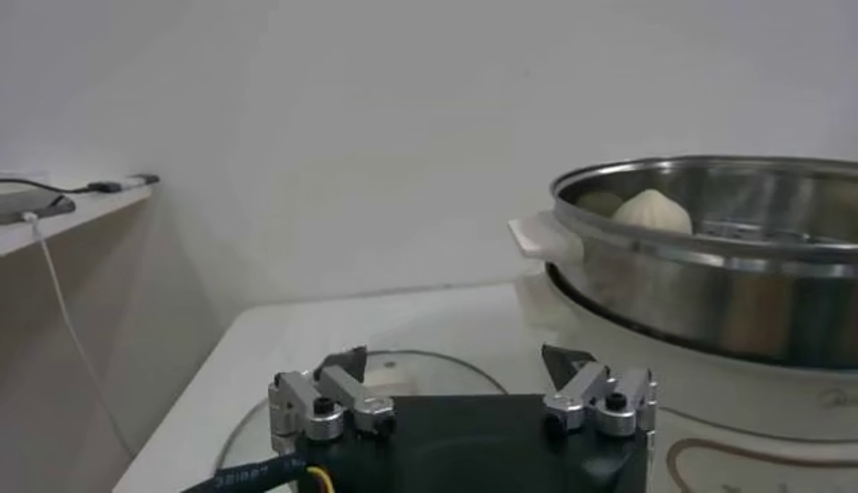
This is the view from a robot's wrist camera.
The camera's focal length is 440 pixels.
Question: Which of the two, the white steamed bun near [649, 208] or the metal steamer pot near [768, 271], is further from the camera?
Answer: the white steamed bun

